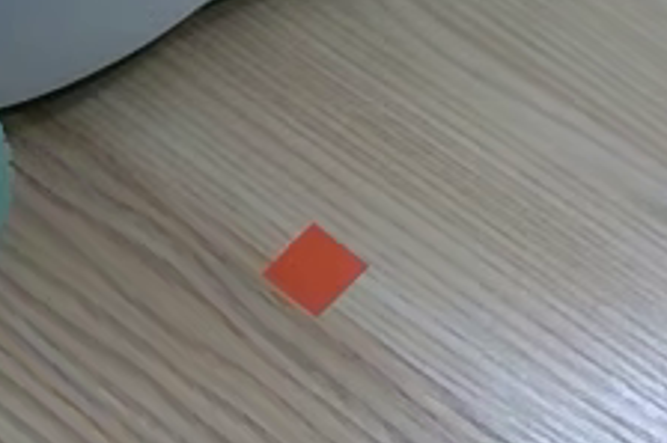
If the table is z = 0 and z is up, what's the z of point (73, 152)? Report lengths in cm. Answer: 0 centimeters.
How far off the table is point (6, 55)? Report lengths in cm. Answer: 3 centimeters.
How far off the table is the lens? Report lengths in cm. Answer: 28 centimeters.
